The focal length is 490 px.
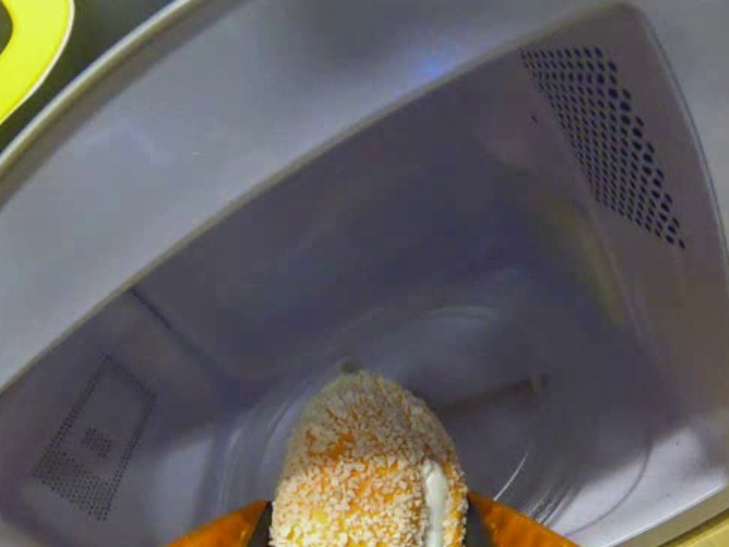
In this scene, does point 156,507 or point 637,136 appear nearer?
point 637,136

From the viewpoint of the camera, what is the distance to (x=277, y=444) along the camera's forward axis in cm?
26.2

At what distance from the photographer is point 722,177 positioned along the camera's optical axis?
2.84 inches

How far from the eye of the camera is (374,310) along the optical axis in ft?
1.123

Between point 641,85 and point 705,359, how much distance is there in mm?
98

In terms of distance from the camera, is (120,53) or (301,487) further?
(301,487)

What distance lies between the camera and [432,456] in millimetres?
124

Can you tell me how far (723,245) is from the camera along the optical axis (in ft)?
0.268

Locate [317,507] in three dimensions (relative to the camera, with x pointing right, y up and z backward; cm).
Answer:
(-1.2, -6.9, -11.1)

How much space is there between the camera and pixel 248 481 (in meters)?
0.243

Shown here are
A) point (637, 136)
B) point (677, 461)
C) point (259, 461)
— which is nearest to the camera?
point (637, 136)

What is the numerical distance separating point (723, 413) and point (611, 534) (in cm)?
6.3

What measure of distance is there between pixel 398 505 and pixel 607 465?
0.332ft

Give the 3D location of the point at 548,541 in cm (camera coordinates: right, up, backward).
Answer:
(4.8, -7.7, -9.9)

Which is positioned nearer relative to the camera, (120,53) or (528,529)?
(120,53)

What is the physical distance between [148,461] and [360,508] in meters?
0.200

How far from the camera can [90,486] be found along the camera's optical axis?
7.70 inches

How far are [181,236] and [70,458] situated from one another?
21.9cm

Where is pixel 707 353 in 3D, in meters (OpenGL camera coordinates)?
(0.104, -0.025, -0.117)

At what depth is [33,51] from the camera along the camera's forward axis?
1.163 feet

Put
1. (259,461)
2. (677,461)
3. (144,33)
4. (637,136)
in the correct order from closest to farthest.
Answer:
(144,33) → (637,136) → (677,461) → (259,461)

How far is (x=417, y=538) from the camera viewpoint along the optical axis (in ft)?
0.347

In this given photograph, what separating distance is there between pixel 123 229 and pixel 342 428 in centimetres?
9.1
